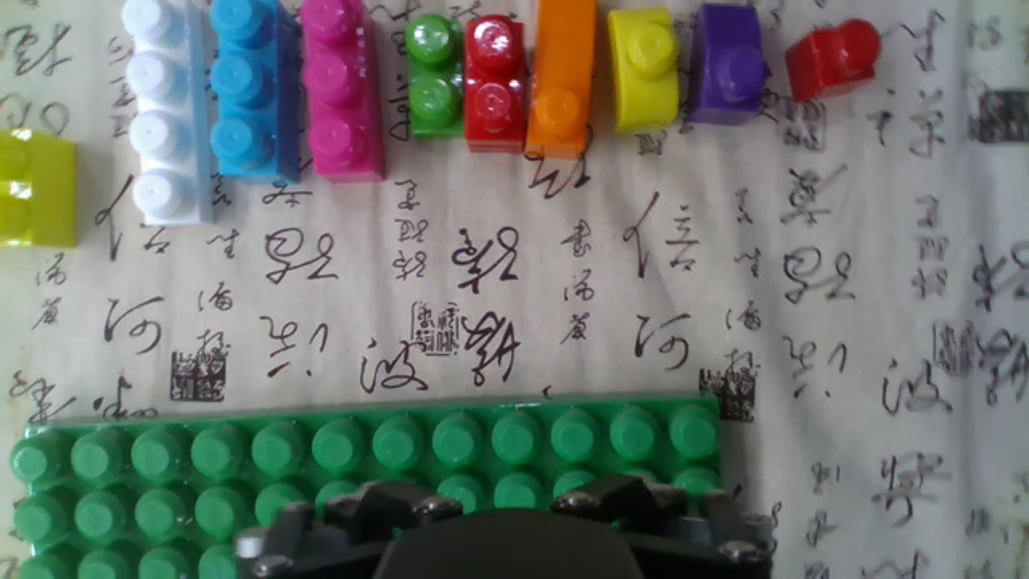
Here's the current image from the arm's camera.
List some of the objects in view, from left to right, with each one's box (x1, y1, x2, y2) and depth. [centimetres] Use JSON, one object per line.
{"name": "yellow toy brick", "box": [0, 129, 76, 248], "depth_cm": 39.2}
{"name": "green building block baseplate", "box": [10, 396, 722, 579], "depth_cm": 38.7}
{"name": "white toy brick", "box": [122, 0, 212, 225], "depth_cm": 39.0}
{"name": "blue toy brick", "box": [211, 0, 299, 183], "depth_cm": 36.8}
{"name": "pink toy brick", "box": [301, 0, 384, 183], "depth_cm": 36.7}
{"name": "lime green toy brick", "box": [405, 14, 465, 138], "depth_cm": 38.5}
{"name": "red toy brick", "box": [465, 16, 526, 154], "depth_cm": 36.9}
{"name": "orange toy brick", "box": [526, 0, 596, 159], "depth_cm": 38.6}
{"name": "yellow toy brick", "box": [608, 8, 678, 133], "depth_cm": 36.9}
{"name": "purple toy brick", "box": [687, 3, 767, 125], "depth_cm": 37.1}
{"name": "red toy brick", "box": [786, 19, 881, 103], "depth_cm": 38.0}

